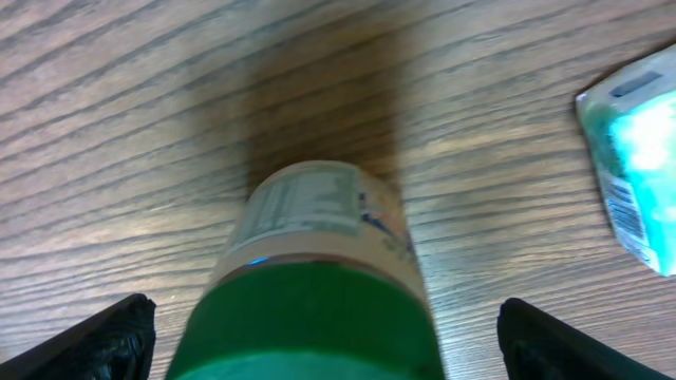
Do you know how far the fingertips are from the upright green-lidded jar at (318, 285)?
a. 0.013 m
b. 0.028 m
b
